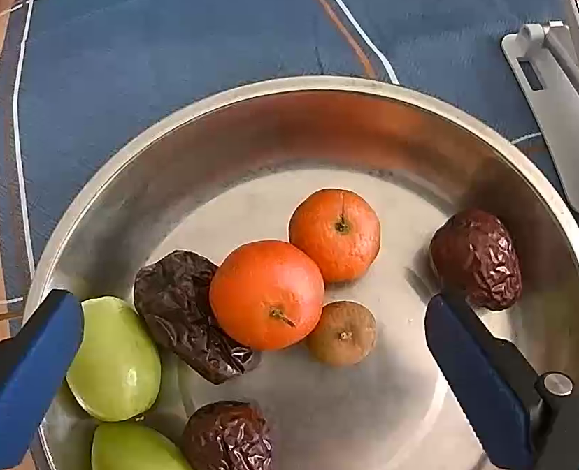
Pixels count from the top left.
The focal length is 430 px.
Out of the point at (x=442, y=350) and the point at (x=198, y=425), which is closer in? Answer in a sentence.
Between the point at (x=442, y=350) and the point at (x=198, y=425), the one that comes first in depth is the point at (x=442, y=350).
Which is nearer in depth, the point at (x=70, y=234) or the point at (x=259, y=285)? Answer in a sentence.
In this photo, of the point at (x=70, y=234) and the point at (x=259, y=285), the one closer to the camera is the point at (x=259, y=285).
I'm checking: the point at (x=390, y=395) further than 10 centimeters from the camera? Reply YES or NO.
YES
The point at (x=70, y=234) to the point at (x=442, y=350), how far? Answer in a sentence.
The segment joining the point at (x=70, y=234) and the point at (x=442, y=350) has a length of 14.0 centimeters.
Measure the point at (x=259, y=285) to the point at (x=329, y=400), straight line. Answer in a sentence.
The distance from the point at (x=259, y=285) to the point at (x=329, y=400) is 6.4 centimeters.
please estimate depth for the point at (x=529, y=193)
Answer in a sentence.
By my estimate, the point at (x=529, y=193) is 15.1 centimeters from the camera.
